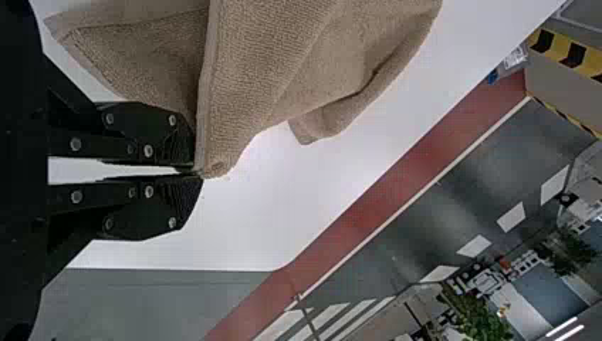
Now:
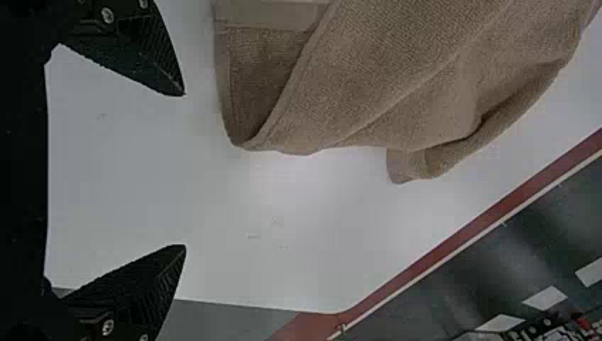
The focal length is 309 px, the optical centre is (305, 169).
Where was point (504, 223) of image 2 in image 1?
[438, 182]
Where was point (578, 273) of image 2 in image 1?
[499, 221]
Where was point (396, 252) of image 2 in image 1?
[325, 198]
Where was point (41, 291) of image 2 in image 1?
on the gripper
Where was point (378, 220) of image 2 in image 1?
[300, 164]
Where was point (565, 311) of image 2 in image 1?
[490, 255]
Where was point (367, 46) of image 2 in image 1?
out of view
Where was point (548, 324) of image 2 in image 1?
[478, 268]
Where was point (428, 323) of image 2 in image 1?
[377, 282]
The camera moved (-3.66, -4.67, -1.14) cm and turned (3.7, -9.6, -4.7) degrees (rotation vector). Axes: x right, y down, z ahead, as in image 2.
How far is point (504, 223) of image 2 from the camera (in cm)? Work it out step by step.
Match in image 1: (438, 182)
Lens distortion: small
With the camera's turn undone = (438, 182) rotated by (-3.7, 9.6, 4.7) degrees = (503, 219)
Shift in y = 219 - 223 = -4 px, too small to triangulate
Depth by eye ~ 272.9 cm
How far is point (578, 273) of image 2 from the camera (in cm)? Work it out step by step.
Match in image 1: (499, 221)
Lens distortion: small
With the camera's turn undone = (499, 221) rotated by (-3.7, 9.6, 4.7) degrees = (578, 271)
Shift in y = 271 - 273 = -2 px, too small to triangulate
Depth by eye ~ 500.8 cm
